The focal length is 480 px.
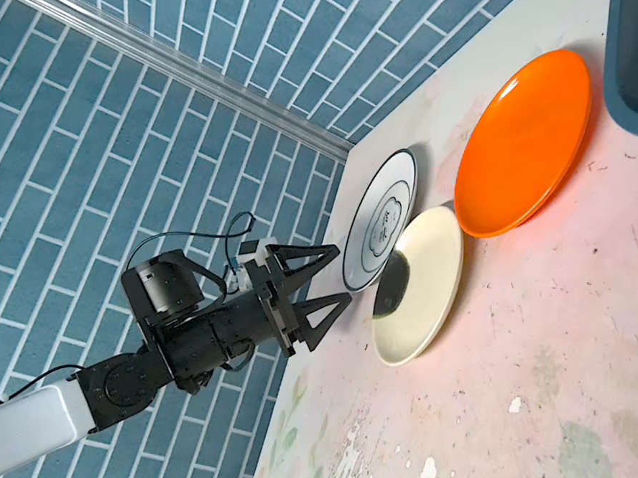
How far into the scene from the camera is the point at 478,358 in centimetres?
35.5

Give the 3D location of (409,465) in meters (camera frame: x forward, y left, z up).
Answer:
(0.390, -0.078, -0.178)

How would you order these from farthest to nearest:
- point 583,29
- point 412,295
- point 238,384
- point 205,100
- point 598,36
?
point 205,100
point 238,384
point 412,295
point 583,29
point 598,36

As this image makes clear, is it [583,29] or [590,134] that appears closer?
[590,134]

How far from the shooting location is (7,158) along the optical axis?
2.657 ft

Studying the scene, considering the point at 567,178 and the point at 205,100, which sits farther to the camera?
the point at 205,100

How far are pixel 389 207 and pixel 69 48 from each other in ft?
1.984

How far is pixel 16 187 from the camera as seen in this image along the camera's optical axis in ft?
2.643

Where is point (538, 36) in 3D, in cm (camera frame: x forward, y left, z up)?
(43.7, -20.7, 17.5)

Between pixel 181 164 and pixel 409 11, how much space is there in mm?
466

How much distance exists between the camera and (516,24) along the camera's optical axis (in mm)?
485

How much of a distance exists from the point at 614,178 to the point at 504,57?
0.240 m

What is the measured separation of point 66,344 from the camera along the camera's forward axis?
786 mm

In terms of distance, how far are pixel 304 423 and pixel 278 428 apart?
11.4cm

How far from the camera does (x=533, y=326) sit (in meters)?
0.310

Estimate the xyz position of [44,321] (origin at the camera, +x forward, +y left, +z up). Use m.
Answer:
(0.783, 0.401, -0.119)

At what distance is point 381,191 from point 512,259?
0.315m

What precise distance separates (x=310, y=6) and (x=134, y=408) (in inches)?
20.28

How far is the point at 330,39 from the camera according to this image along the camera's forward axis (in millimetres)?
726

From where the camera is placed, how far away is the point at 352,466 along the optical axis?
0.480 metres

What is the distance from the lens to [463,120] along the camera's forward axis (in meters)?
0.521

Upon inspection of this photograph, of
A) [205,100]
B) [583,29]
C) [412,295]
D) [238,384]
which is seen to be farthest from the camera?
[205,100]

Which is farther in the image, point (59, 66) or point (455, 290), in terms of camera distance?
point (59, 66)
